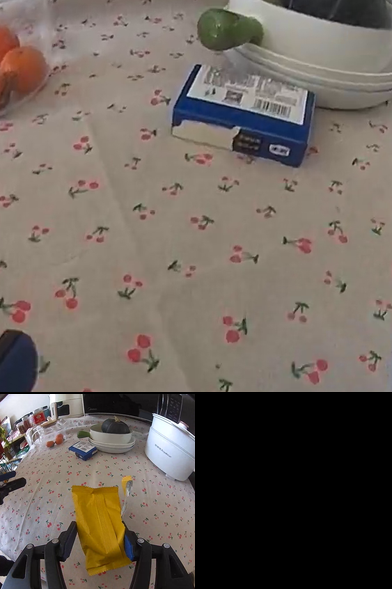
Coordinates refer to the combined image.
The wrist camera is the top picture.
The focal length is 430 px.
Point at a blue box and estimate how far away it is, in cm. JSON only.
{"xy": [245, 115], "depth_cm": 26.0}
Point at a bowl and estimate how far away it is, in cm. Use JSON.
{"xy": [324, 38], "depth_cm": 26.2}
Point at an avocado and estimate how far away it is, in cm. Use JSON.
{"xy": [226, 28], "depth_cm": 25.3}
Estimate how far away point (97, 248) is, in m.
0.206
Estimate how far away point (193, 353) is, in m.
0.177
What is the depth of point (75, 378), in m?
0.161
